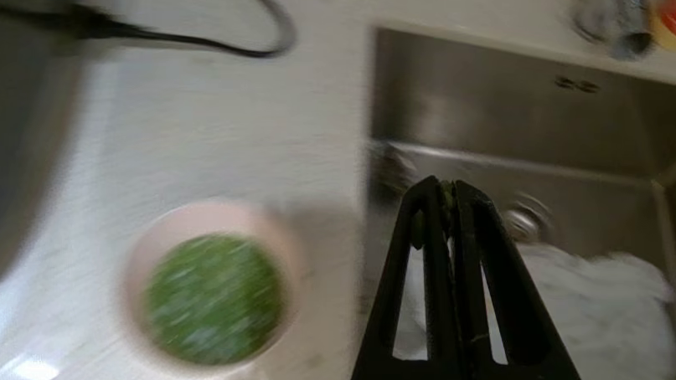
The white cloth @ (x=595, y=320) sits 26.1 inches from the camera.
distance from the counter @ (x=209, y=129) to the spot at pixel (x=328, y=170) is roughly 4.2 inches
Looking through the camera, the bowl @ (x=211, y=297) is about 15.9 inches away.
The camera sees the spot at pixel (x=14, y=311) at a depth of 16.2 inches.
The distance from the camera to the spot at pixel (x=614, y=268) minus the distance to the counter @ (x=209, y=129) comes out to 8.0 inches.
